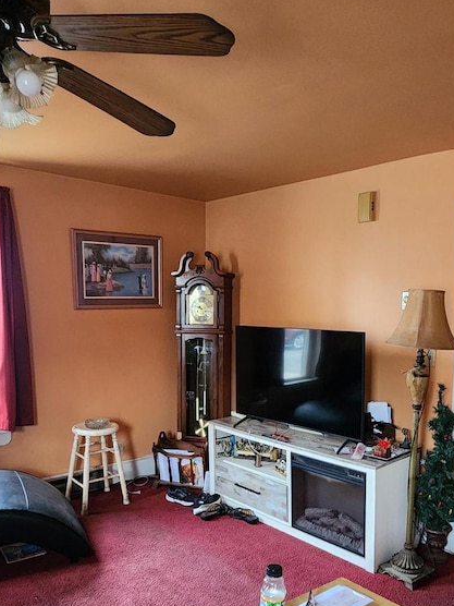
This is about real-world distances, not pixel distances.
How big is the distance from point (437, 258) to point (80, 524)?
263cm

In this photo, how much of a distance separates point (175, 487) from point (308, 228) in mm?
2210

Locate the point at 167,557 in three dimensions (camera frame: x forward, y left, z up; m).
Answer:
(2.92, 0.35, -1.50)

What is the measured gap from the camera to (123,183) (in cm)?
415

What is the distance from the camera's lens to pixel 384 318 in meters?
3.22

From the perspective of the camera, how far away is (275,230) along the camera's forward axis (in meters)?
4.04

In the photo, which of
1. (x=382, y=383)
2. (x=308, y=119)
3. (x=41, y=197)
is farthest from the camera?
(x=41, y=197)

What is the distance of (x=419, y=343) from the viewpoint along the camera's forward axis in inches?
98.2

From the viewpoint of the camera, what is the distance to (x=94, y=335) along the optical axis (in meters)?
4.11

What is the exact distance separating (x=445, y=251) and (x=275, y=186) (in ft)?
5.00

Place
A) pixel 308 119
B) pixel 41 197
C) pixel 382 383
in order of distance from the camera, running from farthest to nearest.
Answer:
pixel 41 197 → pixel 382 383 → pixel 308 119

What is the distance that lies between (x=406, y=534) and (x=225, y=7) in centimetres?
255

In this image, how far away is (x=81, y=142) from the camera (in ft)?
10.1

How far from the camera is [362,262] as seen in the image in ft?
11.1

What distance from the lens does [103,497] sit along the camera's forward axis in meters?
3.90

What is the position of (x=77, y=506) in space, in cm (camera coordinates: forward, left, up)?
(374, 109, -150)

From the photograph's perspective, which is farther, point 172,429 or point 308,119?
point 172,429

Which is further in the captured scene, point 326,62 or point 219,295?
point 219,295

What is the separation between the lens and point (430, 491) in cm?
273

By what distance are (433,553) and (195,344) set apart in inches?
94.6

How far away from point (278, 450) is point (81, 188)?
7.88 ft

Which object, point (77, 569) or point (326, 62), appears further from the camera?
point (77, 569)

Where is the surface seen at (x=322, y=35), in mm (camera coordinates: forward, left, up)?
(1762, -316, 851)
